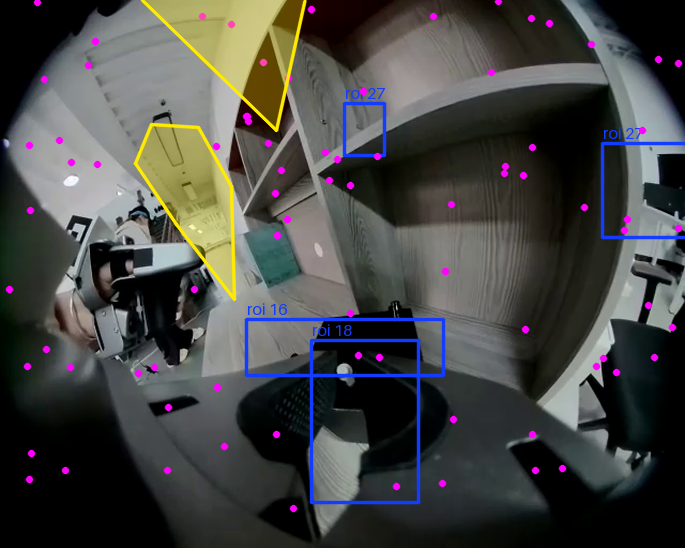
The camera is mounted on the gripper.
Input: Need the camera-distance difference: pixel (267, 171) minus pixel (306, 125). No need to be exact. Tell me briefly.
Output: How much farther pixel (267, 171) is than pixel (306, 125) from the camera: 11 centimetres.
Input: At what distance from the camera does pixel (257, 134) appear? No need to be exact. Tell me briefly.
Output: The distance from the camera to pixel (257, 134) is 34 centimetres.
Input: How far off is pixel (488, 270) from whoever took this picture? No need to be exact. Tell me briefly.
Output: Pixel (488, 270) has a depth from the camera of 19 centimetres.
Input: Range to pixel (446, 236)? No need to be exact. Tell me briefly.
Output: In camera coordinates, pixel (446, 236) has a depth of 21 centimetres.
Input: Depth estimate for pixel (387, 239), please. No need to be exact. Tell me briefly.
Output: The depth of pixel (387, 239) is 27 centimetres.
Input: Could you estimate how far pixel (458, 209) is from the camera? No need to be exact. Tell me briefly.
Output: The camera sees pixel (458, 209) at a depth of 18 centimetres.
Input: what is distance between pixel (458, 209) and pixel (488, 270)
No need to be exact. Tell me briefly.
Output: Pixel (458, 209) and pixel (488, 270) are 10 centimetres apart.
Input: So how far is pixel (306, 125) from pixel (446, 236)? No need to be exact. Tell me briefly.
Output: The segment joining pixel (306, 125) and pixel (446, 236) has a length of 24 centimetres.
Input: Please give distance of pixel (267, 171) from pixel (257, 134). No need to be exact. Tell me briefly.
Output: The real-world distance between pixel (267, 171) and pixel (257, 134) is approximately 24 centimetres.
